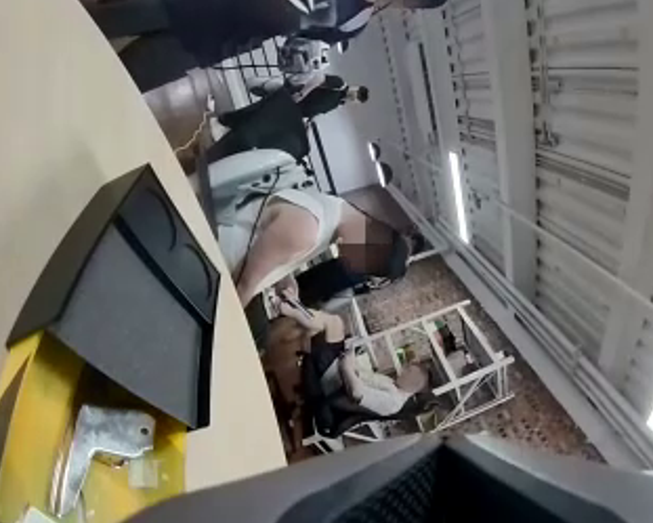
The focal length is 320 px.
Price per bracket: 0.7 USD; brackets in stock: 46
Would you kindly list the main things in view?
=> Tabletop, open box, metal bracket, people, white frame, ceiling lights
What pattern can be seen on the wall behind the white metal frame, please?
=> A brick pattern
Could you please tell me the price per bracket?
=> The price per bracket is 0.7 USD.
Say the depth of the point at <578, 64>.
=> ~1.59 m
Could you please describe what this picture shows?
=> A sideways view of an indoor workspace shows an open black and yellow box holding a metal bracket on a pale tabletop, with several people, a white metal frame and a brick wall in the background.
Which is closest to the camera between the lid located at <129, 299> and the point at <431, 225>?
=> The lid located at <129, 299>
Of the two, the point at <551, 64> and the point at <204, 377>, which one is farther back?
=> The point at <551, 64>
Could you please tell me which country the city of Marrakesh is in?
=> Marrakesh is in Morocco.
